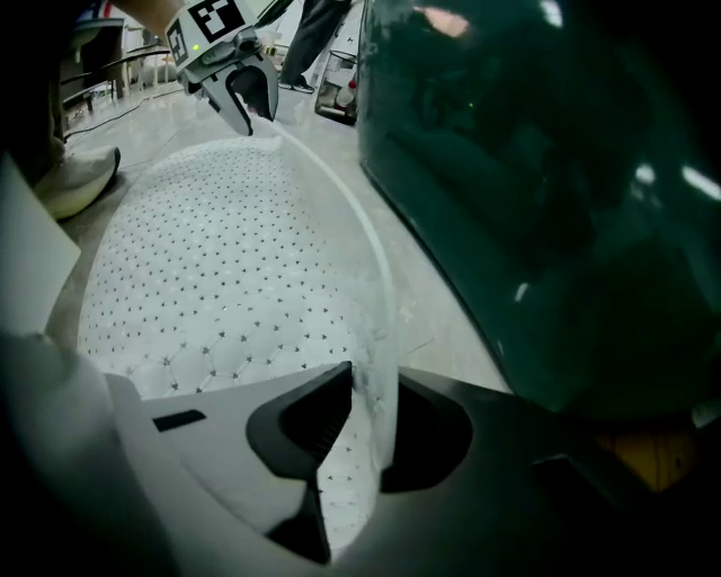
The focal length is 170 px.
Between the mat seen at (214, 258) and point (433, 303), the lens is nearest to the mat seen at (214, 258).
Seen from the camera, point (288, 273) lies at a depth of 17.0cm.
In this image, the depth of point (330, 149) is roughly 35.8cm.
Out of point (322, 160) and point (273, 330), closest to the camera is point (273, 330).
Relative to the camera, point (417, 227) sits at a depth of 27.4cm.
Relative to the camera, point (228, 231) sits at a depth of 16.0cm.
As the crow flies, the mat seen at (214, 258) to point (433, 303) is 28.1cm.
